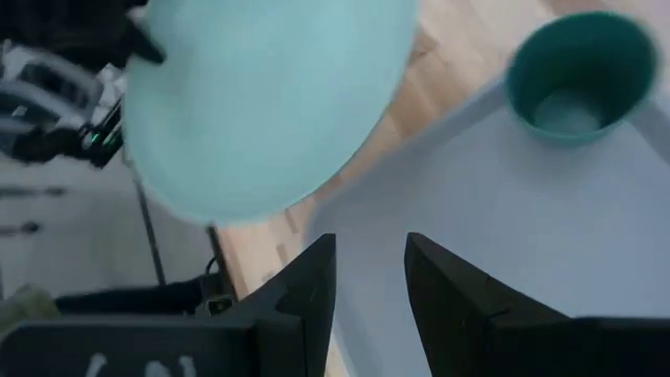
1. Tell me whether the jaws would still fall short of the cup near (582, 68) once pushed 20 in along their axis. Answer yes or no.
No
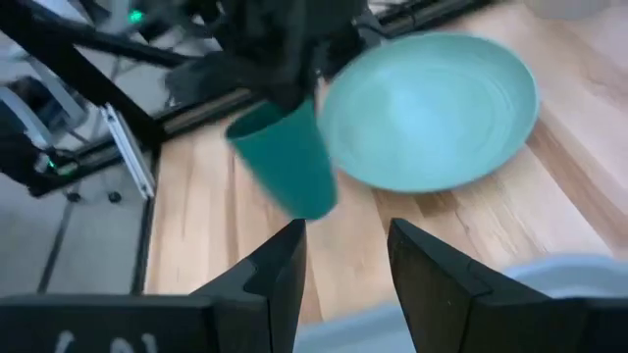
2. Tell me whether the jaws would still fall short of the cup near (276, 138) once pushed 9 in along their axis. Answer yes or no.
No
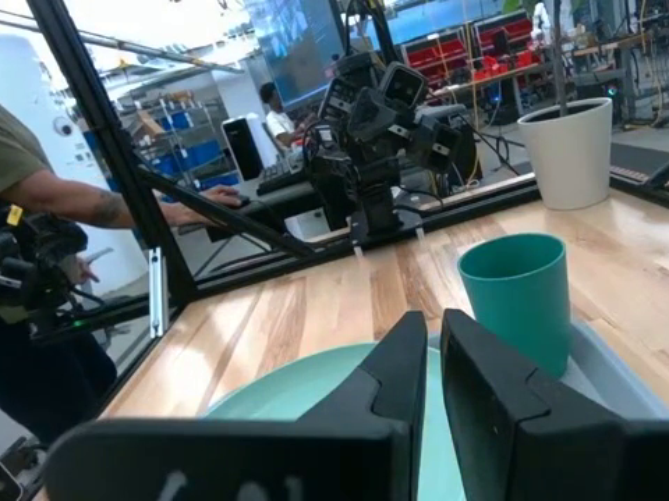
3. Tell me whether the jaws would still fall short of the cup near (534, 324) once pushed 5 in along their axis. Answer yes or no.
Yes
